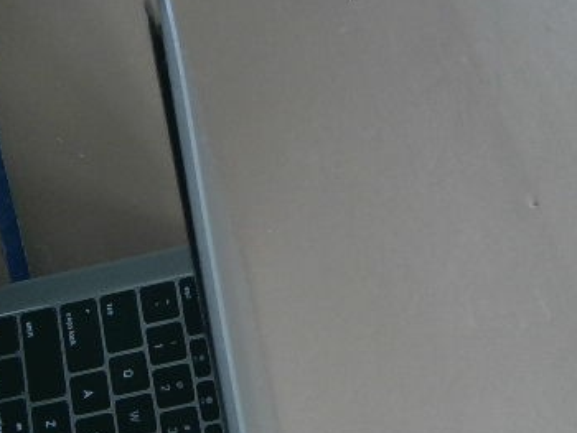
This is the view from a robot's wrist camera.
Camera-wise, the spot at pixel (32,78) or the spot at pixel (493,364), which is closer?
The spot at pixel (493,364).
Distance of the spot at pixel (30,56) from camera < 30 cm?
Nope.
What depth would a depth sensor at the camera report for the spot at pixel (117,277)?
35.4 cm.
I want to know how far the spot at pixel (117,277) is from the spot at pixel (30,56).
12.8 cm.
